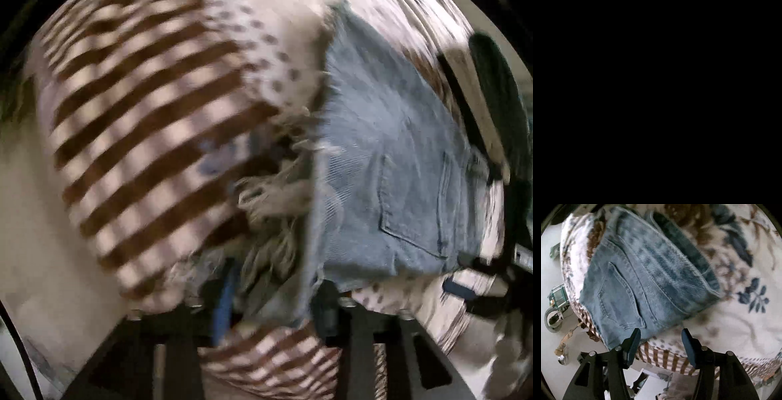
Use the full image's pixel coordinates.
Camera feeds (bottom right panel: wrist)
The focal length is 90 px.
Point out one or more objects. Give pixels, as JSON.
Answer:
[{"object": "bed", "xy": [744, 332]}]

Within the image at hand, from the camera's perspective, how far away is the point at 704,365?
2.12 inches

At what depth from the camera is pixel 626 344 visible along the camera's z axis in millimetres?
79
